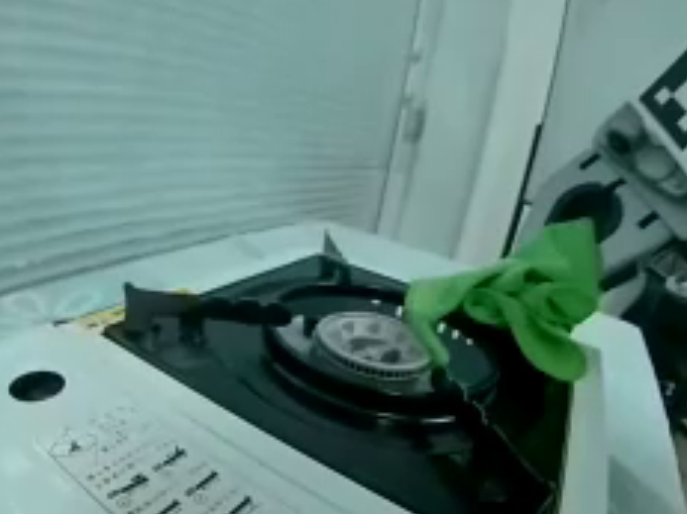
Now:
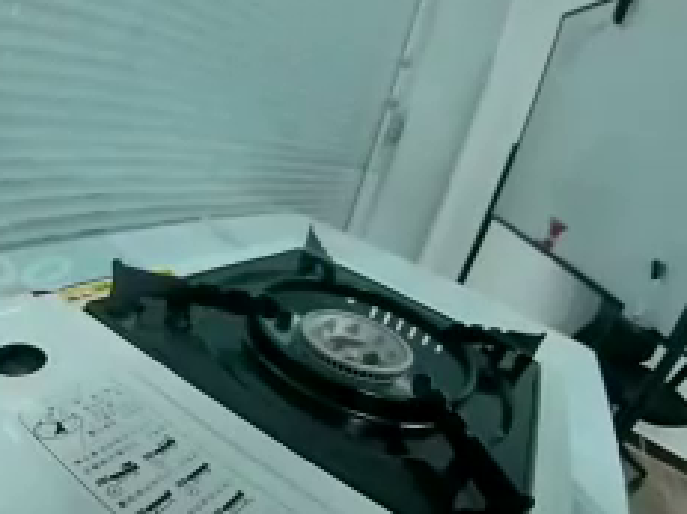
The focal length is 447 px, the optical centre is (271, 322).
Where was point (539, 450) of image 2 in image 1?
[571, 435]
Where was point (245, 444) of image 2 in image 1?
[257, 451]
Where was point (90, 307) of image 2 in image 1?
[108, 331]
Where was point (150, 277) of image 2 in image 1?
[162, 297]
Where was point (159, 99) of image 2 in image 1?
[171, 125]
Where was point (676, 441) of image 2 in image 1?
out of view
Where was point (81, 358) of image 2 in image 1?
[98, 379]
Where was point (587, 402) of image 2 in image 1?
[632, 382]
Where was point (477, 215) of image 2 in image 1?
[509, 202]
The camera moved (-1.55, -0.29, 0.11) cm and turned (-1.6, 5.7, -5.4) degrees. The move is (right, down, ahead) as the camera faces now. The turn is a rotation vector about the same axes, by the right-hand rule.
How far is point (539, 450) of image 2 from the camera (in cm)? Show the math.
Match in image 1: (571, 435)
Lens distortion: too large to triangulate
Depth ≈ 19.9 cm
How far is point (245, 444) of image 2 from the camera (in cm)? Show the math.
Match in image 1: (257, 451)
Lens distortion: small
Without the rotation = (257, 451) rotated by (1.6, -5.7, 5.4) degrees = (201, 435)
Parallax in x = 201 - 245 = -44 px
Pixels from centre = 201 - 271 = -70 px
Depth = (focal length × move right - pixels from centre × move ahead) / parallax = (447 × (-1.55) - (-70) × 0.11) / (-44) = (-692.85 - (-7.7)) / (-44) = -685.15 / (-44) = 15.6 cm
